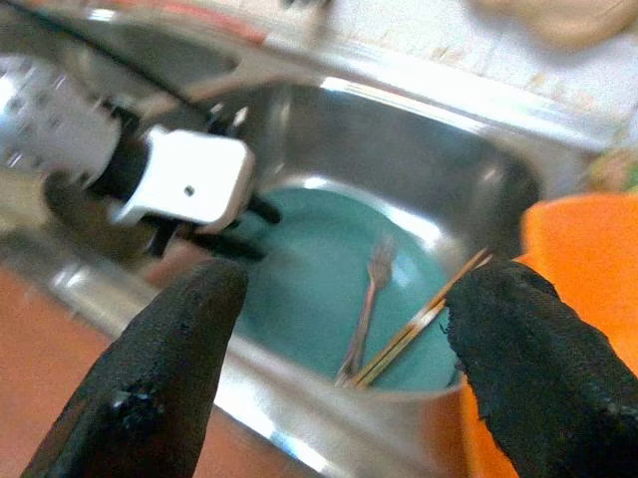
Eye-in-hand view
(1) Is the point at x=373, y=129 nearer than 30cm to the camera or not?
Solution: no
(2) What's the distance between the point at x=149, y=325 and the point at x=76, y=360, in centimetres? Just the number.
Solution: 13.6
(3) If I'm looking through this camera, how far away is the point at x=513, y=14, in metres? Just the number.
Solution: 0.444
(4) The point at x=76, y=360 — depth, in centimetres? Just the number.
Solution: 17.5
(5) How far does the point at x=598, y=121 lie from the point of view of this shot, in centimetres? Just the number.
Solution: 44.7
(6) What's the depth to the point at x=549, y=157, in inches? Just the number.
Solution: 15.9
